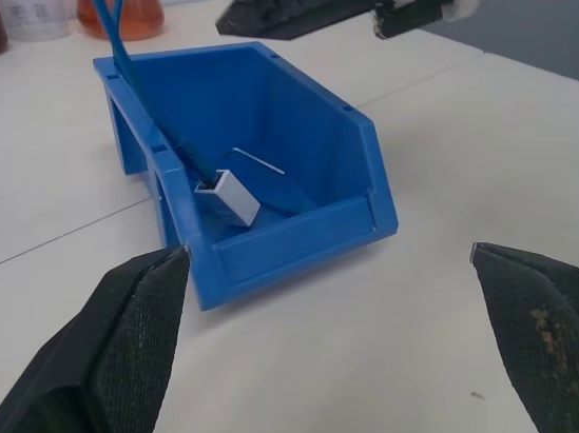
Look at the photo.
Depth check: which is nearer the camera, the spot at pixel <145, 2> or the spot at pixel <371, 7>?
spot at pixel <371, 7>
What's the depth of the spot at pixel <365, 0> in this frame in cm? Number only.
19.4
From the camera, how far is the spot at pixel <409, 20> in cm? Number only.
20.5
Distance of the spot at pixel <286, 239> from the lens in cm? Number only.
21.8
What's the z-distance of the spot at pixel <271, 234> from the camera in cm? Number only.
21.5
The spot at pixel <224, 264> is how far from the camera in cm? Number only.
20.5
